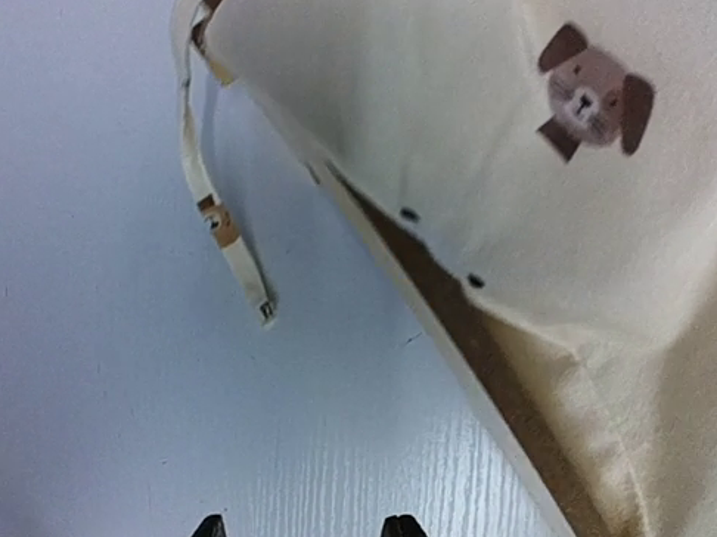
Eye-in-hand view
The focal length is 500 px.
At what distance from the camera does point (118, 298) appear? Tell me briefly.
9.9in.
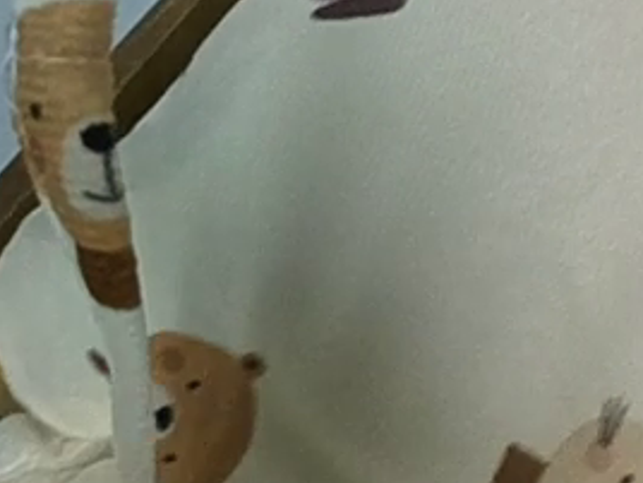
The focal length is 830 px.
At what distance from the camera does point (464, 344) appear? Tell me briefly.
5.0in.
